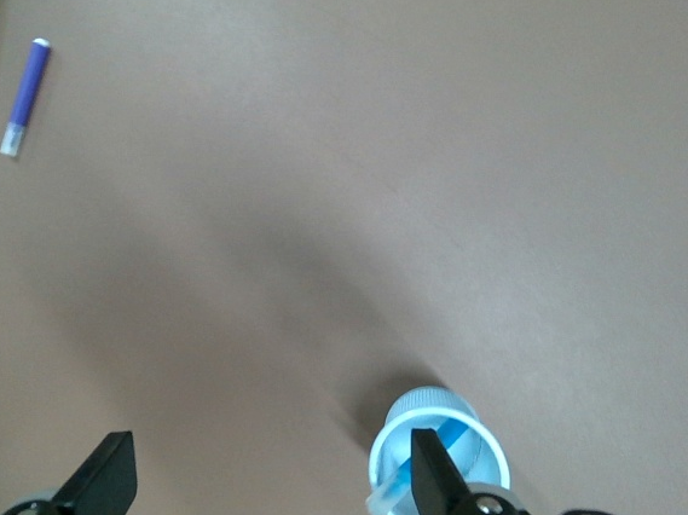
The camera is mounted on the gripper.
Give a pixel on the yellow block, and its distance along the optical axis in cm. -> yellow block not visible
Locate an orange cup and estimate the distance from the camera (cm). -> not in the image
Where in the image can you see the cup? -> <480, 461>
